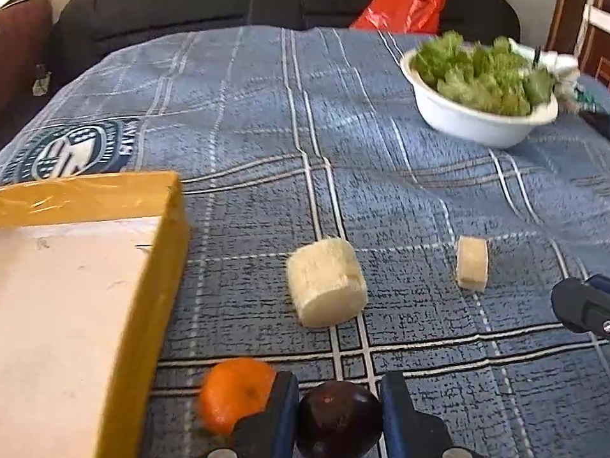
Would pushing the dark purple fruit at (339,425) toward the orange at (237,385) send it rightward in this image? no
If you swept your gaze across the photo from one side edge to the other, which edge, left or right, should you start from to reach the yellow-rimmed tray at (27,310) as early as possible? left
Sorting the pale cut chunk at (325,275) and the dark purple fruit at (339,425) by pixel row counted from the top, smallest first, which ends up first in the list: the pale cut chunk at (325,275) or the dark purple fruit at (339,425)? the pale cut chunk
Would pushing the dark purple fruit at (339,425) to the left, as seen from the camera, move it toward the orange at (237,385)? yes
